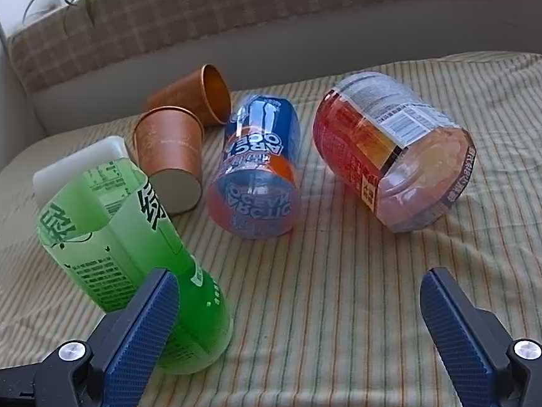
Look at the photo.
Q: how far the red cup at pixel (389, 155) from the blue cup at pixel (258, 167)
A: approx. 8 cm
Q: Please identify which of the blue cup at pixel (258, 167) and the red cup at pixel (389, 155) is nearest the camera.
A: the red cup
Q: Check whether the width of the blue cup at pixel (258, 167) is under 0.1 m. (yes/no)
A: yes
